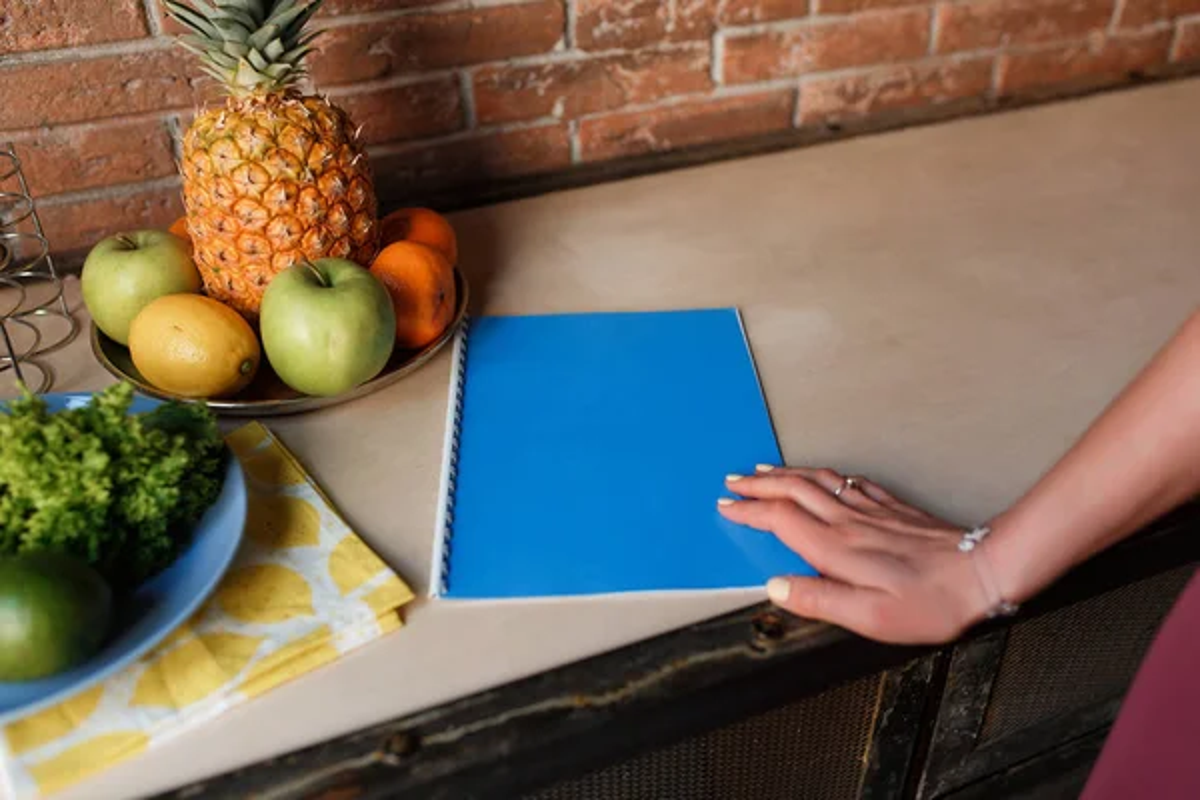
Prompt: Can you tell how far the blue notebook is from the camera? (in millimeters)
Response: 999 millimeters

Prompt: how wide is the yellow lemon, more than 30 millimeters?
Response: yes

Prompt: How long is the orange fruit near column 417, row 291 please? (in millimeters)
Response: 67 millimeters

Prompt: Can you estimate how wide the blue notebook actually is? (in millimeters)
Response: 208 millimeters

